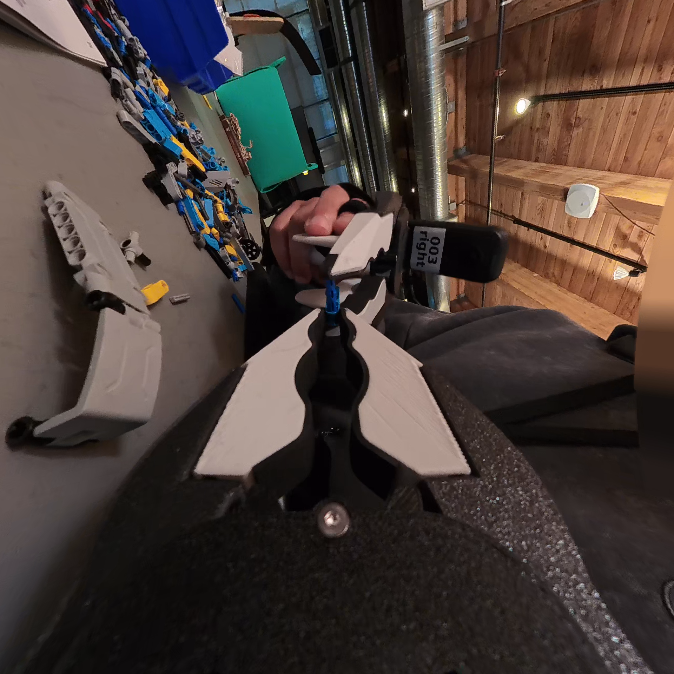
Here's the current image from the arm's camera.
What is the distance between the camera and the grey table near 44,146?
About 13.0cm.
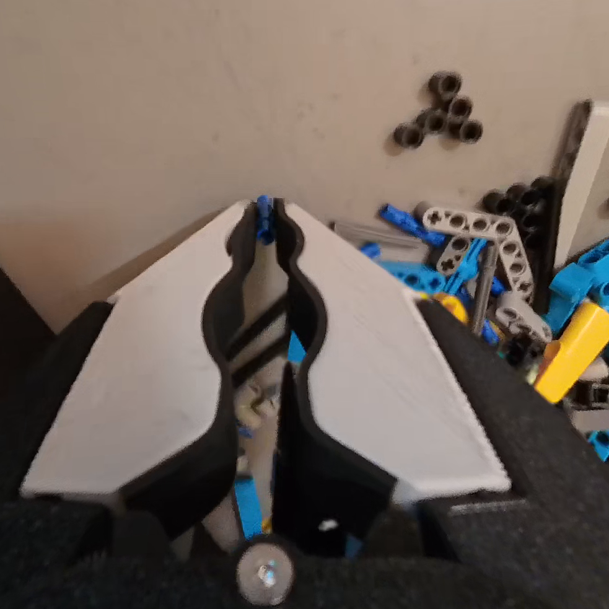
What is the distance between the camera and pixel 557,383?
About 18.0cm.
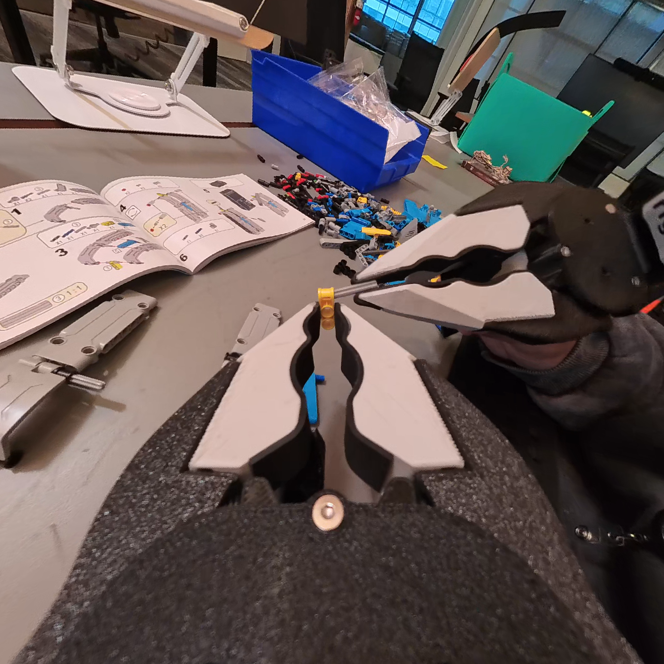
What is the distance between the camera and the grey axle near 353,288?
About 14.0cm.
